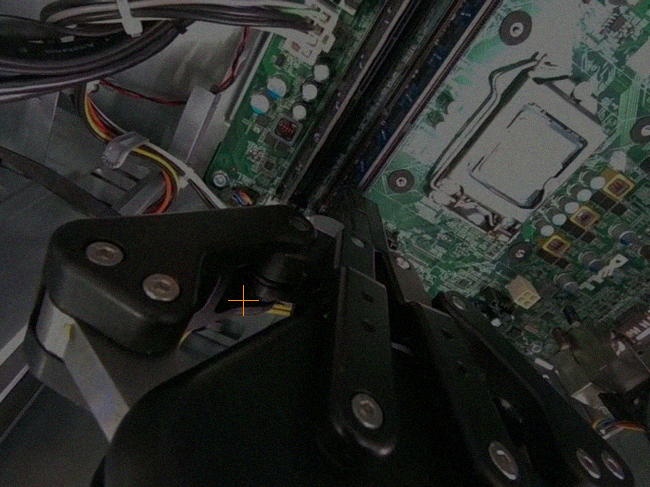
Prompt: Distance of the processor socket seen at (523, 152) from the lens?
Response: Roughly 17.4 centimetres.

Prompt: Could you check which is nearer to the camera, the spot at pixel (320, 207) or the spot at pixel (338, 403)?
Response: It's the spot at pixel (338, 403).

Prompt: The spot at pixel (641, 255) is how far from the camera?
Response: 20.4 centimetres from the camera.

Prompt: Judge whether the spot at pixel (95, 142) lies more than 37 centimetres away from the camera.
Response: No

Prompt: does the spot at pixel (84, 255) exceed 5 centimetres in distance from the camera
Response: Yes

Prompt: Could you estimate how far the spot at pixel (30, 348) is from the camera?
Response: 8.2 centimetres or so.

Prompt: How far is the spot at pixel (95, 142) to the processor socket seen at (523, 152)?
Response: 18.6 centimetres or so.

